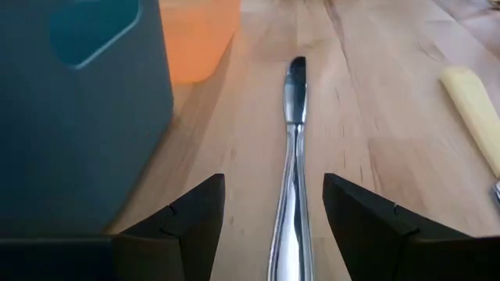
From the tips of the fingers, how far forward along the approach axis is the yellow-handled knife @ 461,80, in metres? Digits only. 0.097
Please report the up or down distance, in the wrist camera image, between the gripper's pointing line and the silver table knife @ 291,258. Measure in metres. 0.032 down
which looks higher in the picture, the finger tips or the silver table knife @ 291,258 the finger tips
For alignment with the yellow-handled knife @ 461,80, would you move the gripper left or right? right
